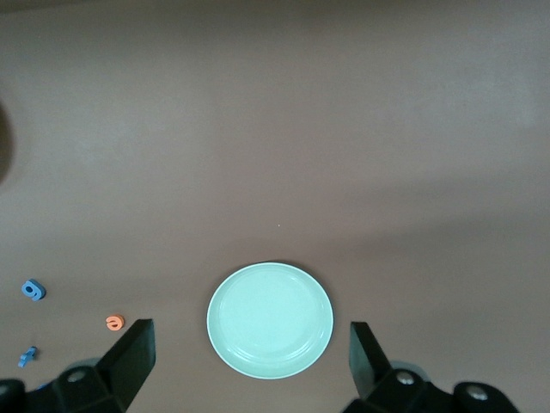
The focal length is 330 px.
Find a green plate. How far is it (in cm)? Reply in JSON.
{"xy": [270, 320], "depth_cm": 54.4}
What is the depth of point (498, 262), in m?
0.53
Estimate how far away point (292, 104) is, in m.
0.49
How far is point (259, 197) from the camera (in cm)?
51.3
